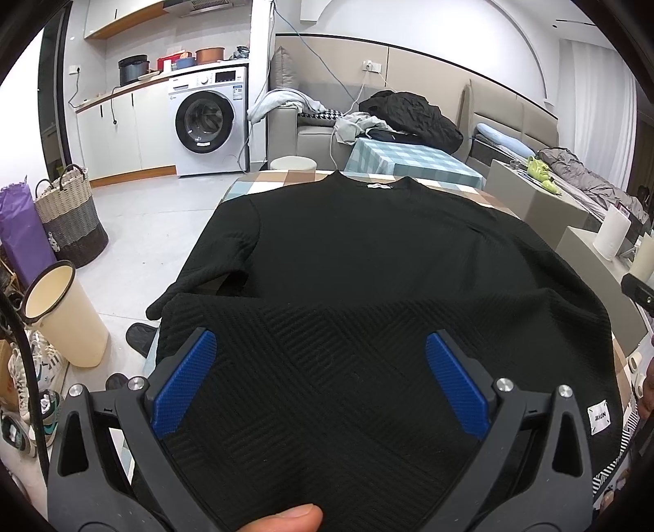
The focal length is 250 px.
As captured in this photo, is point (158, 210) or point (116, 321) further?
point (158, 210)

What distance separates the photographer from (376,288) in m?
0.341

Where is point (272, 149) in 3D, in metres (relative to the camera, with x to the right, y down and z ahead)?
(-0.359, -0.795, 1.678)

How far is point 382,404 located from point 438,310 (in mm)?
138

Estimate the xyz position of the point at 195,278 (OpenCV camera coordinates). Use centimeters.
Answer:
(-16.0, 2.5, 29.0)

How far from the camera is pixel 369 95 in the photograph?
2352 mm

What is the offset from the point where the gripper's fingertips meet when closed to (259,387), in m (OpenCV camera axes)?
(-0.059, 0.088, 0.085)

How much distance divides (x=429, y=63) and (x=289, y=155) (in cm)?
221.1

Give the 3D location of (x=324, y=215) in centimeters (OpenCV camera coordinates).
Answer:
(0.6, -8.4, 48.6)

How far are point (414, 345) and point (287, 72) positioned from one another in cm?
243.1

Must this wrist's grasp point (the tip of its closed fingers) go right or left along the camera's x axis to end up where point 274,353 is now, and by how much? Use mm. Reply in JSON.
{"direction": "left", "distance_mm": 49}

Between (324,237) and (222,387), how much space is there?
0.292 m

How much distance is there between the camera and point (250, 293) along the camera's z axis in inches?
12.49

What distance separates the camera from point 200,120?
170.0 centimetres

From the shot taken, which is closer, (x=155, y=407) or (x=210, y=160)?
(x=155, y=407)

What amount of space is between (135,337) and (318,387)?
918mm

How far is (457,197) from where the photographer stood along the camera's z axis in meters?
0.671

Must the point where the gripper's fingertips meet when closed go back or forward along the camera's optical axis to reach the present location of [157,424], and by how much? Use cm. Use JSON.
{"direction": "back", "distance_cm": 7.7}

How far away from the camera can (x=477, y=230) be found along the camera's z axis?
511mm

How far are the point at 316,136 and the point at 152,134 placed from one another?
1553 millimetres

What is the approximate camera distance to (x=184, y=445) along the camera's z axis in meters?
0.151

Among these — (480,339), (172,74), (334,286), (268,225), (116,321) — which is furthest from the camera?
(172,74)

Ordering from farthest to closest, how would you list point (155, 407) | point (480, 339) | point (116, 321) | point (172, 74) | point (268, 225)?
point (172, 74)
point (116, 321)
point (268, 225)
point (480, 339)
point (155, 407)

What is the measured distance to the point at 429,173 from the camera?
1219 mm

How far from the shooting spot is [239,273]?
1.076 ft

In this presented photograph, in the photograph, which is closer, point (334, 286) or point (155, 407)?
point (155, 407)

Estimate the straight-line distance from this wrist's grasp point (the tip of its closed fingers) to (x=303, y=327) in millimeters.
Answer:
141
